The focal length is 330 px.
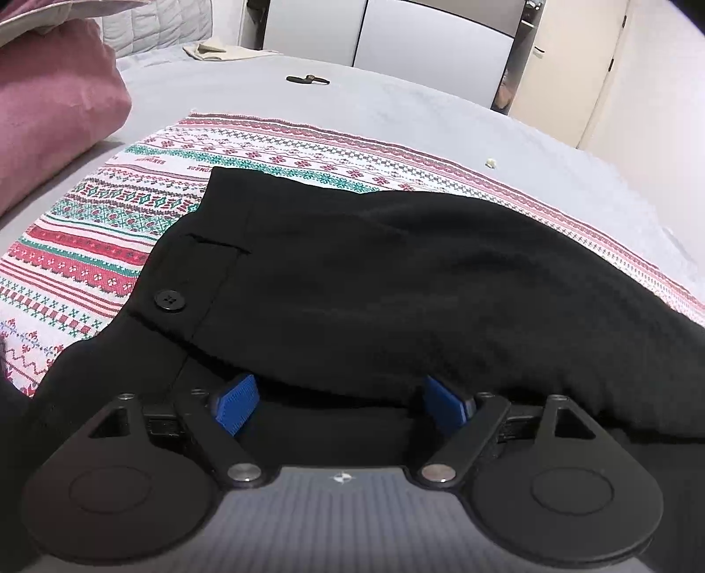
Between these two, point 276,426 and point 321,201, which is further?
point 321,201

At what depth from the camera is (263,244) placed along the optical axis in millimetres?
185

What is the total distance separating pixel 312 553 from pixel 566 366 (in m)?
0.169

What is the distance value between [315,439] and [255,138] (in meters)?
0.335

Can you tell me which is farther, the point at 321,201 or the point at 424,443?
the point at 321,201

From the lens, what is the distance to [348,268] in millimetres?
181

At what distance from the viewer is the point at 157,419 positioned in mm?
85

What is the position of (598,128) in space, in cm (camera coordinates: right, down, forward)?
(197.9, -132.1, 168.6)

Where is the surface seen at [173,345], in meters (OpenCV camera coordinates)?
(-0.081, 0.022, 0.141)

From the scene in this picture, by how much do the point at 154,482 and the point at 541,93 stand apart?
104.54 inches

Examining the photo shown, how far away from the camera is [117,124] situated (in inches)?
10.46

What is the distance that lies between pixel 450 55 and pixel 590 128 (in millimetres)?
1395

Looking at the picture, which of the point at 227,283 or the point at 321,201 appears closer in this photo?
the point at 227,283

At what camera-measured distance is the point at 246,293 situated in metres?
0.162

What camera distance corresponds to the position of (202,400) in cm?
9.3

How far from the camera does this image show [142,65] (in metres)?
0.685

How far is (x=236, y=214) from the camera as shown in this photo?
198 mm

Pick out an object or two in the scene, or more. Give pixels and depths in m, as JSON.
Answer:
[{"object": "black pants", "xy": [396, 282], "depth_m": 0.179}]
